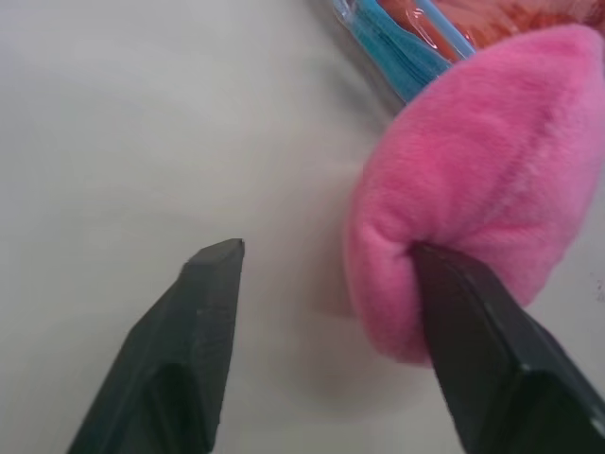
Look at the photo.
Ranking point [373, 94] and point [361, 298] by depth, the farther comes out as point [373, 94].
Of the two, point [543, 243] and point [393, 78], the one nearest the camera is point [543, 243].
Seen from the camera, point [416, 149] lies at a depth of 0.093 m.
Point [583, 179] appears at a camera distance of 0.084 m.
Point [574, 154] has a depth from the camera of 0.082 m.
